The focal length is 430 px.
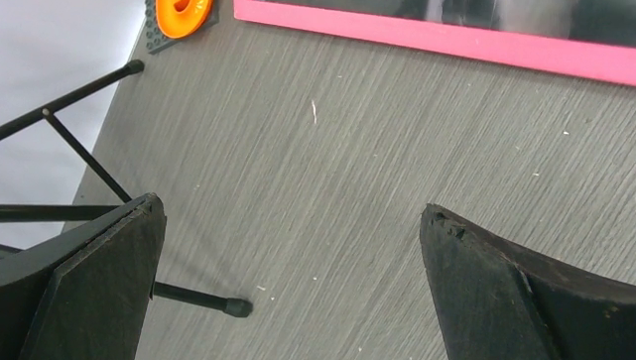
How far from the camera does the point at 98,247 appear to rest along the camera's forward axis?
99mm

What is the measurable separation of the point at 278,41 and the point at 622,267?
0.35 metres

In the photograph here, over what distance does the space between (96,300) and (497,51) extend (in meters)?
0.33

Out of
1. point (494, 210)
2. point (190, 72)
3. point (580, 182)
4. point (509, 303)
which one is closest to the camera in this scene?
point (509, 303)

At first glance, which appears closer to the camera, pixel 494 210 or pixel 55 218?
pixel 494 210

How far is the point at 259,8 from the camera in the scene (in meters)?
0.46

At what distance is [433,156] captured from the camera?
35.5 cm

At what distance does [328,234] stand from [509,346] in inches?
12.44

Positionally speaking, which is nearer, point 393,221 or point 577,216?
point 577,216

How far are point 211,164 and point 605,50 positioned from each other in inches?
15.08

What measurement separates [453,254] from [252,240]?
35.3 centimetres

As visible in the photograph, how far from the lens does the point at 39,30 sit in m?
0.52

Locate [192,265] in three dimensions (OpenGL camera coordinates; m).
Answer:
(-0.147, -0.099, -0.500)

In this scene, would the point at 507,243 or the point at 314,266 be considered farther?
the point at 314,266

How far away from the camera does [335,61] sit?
1.345 feet

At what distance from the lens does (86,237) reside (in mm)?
102

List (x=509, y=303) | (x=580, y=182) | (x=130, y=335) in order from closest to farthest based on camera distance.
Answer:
(x=509, y=303), (x=130, y=335), (x=580, y=182)

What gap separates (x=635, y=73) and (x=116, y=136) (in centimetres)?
58.9

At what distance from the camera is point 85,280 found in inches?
3.65

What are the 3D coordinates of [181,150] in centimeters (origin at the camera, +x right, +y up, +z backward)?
(-17.0, 3.7, -52.2)

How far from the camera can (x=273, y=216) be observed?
440 mm

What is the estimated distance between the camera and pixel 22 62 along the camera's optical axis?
1.720 ft

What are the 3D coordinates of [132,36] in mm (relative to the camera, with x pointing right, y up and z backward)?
(-272, 211, -605)
